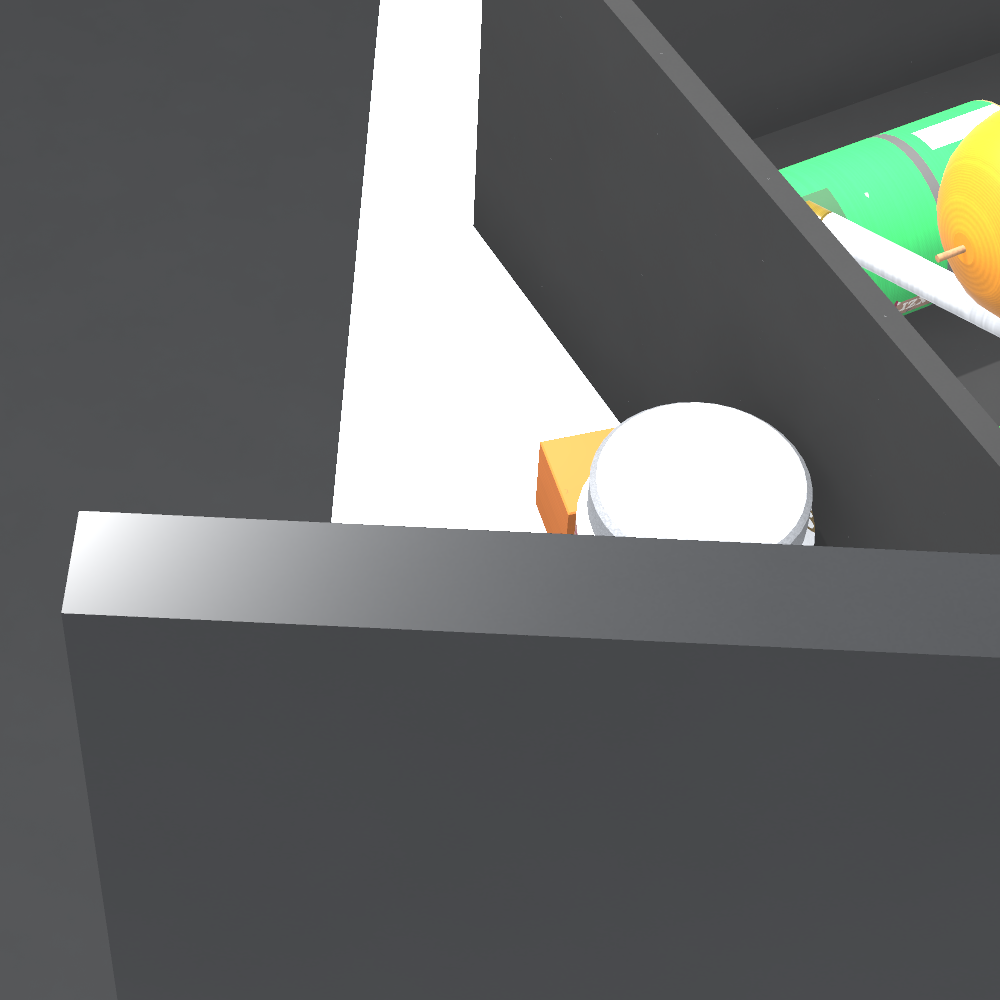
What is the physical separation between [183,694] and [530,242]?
59.2cm

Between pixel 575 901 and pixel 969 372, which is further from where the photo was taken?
pixel 969 372

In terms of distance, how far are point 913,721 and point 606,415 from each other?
566 mm

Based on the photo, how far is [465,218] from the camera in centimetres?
104.1

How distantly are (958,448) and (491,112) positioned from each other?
28.9 centimetres

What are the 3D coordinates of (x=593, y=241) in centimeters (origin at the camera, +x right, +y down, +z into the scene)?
(3.3, -9.0, 94.0)

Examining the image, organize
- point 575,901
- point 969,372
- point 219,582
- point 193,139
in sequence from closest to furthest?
point 219,582 < point 575,901 < point 969,372 < point 193,139

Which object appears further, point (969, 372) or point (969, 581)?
point (969, 372)

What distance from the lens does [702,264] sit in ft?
2.846

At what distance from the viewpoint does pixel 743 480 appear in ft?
2.733

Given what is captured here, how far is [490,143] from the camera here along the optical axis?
994mm

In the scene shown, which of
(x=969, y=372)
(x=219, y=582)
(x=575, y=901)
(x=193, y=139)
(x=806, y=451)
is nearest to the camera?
(x=219, y=582)

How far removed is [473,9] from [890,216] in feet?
0.803

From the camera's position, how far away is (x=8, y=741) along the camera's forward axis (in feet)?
6.118

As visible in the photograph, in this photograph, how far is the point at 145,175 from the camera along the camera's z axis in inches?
87.96

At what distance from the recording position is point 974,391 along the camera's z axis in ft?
3.243

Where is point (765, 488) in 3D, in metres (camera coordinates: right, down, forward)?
(0.082, -0.004, 0.831)

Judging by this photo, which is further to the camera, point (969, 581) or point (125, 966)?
point (125, 966)

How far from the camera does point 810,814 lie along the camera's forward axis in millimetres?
437

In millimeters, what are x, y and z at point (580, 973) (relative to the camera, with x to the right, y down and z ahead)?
(14, 84, 479)

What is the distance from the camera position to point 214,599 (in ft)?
1.329

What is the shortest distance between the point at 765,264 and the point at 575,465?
122 millimetres
